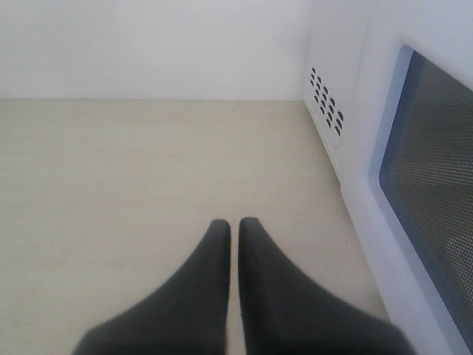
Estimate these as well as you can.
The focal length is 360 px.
**Question:** Approach-axis distance from fingertips to the vent grid at pixel <327, 102>, please. Report lengths in mm. Digits only.
**Answer:** 360

**Question:** Is the tool tip left of the vent grid at pixel <327, 102>?
**Answer:** yep

